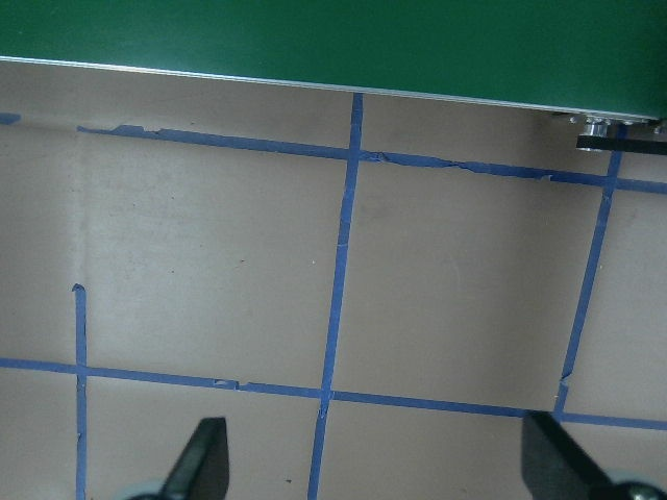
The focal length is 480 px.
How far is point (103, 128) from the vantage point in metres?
0.438

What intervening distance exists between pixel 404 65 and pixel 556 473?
304 mm

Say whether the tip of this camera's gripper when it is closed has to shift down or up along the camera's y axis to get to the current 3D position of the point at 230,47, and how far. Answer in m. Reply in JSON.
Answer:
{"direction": "up", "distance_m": 0.206}

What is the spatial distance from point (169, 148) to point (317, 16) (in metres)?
0.182

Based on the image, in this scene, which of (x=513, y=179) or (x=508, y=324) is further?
(x=508, y=324)

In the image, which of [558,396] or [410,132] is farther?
[558,396]

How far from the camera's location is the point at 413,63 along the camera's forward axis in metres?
0.357

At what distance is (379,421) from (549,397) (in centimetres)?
17.5

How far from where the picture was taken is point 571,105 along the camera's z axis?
362 mm

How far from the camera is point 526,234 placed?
0.458 m

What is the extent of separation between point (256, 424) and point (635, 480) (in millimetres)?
407

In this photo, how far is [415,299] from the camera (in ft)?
1.550

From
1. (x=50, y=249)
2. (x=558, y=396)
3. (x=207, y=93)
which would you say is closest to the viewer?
(x=207, y=93)

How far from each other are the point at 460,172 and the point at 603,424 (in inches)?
12.04

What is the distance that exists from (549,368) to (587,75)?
0.282m

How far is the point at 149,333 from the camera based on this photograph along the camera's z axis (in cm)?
48.0

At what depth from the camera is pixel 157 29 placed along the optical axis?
0.353 metres

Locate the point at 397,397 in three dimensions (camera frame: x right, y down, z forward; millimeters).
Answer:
(63, 150, 494)

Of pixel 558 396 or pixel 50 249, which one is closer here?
pixel 50 249

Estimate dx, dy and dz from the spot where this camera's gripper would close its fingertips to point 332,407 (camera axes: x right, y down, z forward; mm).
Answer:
(-15, 104, 337)

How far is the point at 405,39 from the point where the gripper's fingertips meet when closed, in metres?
0.290

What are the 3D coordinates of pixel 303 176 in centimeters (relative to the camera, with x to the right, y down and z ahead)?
(-2.9, -6.8, 44.7)

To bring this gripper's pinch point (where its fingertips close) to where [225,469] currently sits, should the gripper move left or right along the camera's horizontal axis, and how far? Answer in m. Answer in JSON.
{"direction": "left", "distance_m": 0.044}

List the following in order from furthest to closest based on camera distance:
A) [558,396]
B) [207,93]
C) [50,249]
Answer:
1. [558,396]
2. [50,249]
3. [207,93]

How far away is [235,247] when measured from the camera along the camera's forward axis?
18.16 inches

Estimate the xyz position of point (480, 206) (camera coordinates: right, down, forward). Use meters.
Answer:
(0.136, -0.040, 0.452)

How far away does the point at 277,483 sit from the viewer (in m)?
0.516
